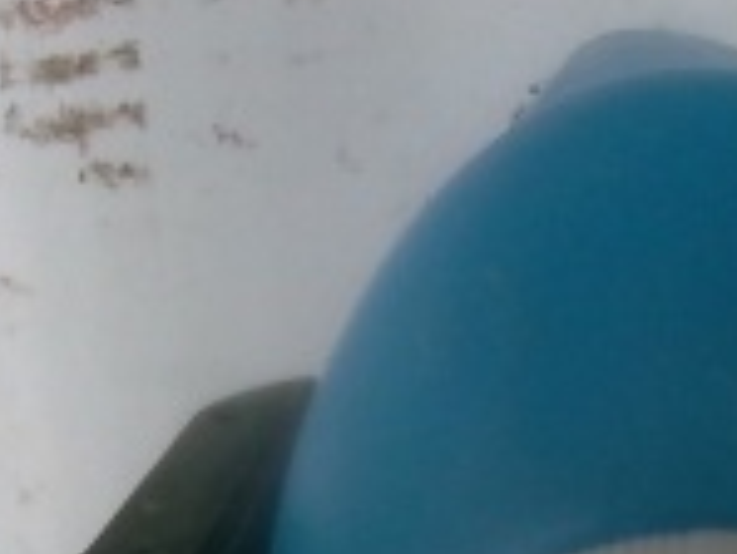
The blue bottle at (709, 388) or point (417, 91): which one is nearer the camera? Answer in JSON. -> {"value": "blue bottle at (709, 388)"}
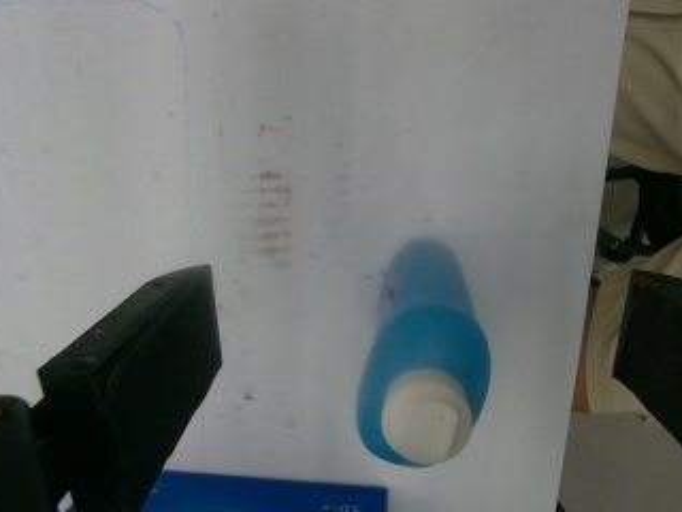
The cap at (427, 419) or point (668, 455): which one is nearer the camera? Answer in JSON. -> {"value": "cap at (427, 419)"}
